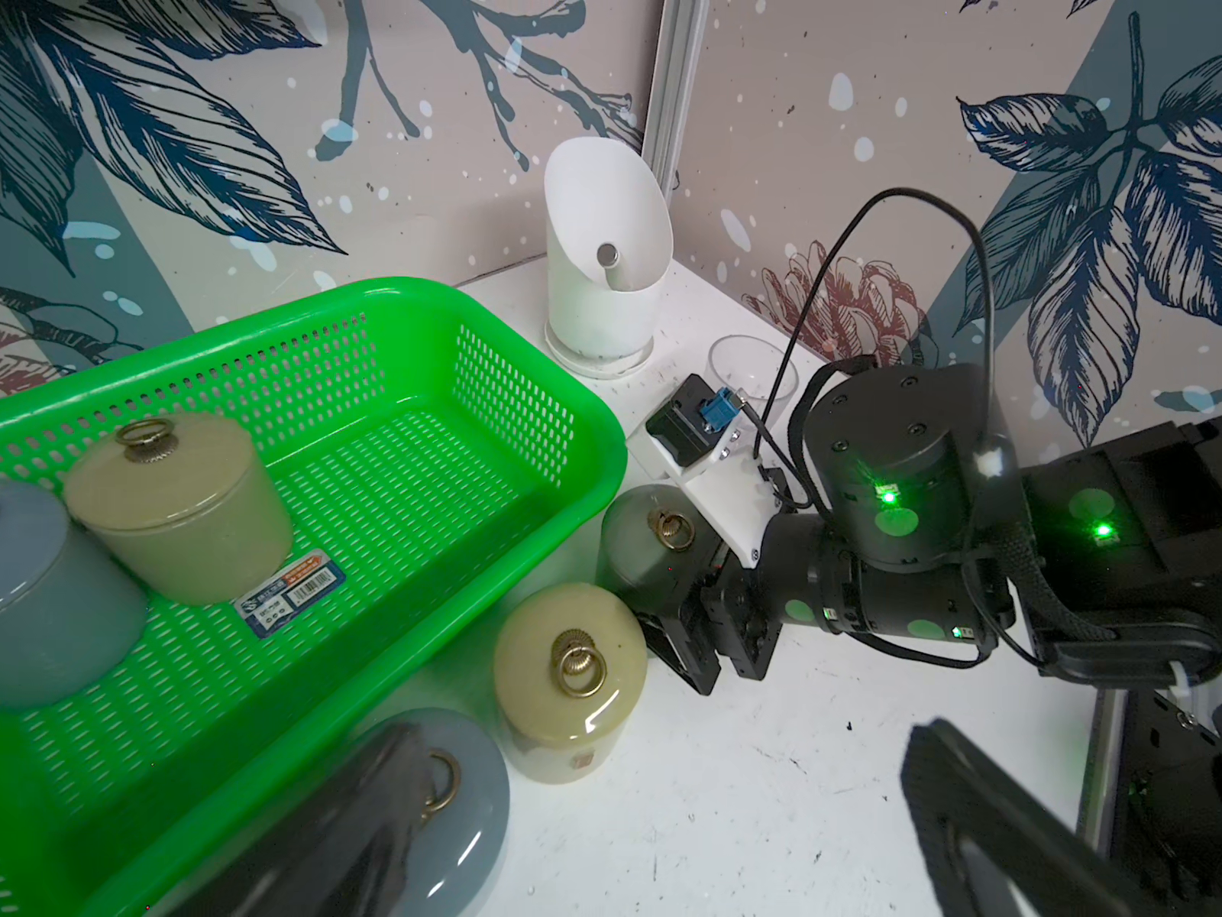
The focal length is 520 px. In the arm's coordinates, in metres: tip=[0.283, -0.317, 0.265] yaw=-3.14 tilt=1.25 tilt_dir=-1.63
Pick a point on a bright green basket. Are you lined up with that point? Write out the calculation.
Bright green basket: at (441, 453)
Where the gripper would land if lowered vertically: (572, 901)
Gap right in the picture ≈ -0.146 m
Gap up in the picture ≈ 0.270 m
Picture right, in the arm's axes = (cos(yaw), sin(yaw)) = (cos(-3.14), sin(-3.14)) = (-1.000, -0.002)
Picture up, in the arm's axes = (-sin(yaw), cos(yaw)) = (0.002, -1.000)
Move = gap right · picture right + gap up · picture up = -0.146 · (-1.000, -0.002) + 0.270 · (0.002, -1.000) = (0.147, -0.270) m
Goal = tip + move = (0.283, -0.317) + (0.147, -0.270) = (0.430, -0.587) m
Distance to move = √(0.147² + (-0.270)²) = 0.307 m
Lined up (within 0.02 m)? 0.307 ≥ 0.02, so no
